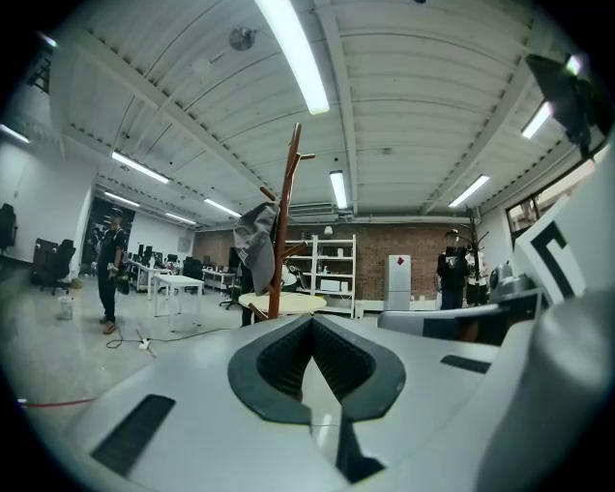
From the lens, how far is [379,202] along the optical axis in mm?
3276

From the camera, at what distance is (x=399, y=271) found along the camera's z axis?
283.3 centimetres

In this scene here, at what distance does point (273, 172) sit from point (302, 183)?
0.63 meters

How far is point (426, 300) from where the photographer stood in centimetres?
294.5

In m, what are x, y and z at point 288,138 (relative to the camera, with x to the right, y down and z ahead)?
(-0.263, -1.483, 1.732)

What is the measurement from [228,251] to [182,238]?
77.33 inches

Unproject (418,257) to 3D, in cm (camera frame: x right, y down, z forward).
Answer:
(285.6, 30.3, 321.9)

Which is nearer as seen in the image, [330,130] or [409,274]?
[330,130]

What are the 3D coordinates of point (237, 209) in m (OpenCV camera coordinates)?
(-2.228, -1.169, 4.300)

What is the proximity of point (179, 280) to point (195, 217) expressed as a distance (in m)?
3.73

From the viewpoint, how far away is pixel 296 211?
3748mm

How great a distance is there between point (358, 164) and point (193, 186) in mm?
3689

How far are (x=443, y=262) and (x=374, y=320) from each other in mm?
1905

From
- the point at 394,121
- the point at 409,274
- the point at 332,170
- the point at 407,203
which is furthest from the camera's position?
the point at 407,203

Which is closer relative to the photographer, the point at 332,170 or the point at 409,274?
the point at 332,170

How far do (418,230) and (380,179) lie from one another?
6.638ft

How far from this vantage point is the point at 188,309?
2461 millimetres

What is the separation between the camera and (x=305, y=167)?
2342 mm

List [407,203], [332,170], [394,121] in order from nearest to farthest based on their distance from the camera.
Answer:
[394,121] < [332,170] < [407,203]

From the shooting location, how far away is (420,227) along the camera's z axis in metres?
3.33

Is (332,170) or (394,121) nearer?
(394,121)

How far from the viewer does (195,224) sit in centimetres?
476.4

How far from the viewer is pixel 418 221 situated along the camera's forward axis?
3.22 metres
